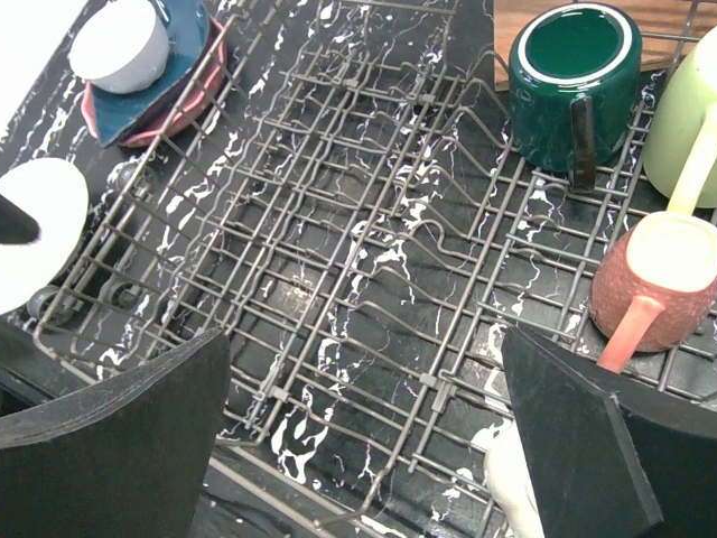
Rotate this image 180 degrees: would the salmon-pink mug @ column 658, row 277 then appear lower than the dark teal mug @ column 576, row 47? -> no
If I tell the robot to shift its gripper rightward in the camera frame, will that help it reach the salmon-pink mug @ column 658, row 277? -> yes
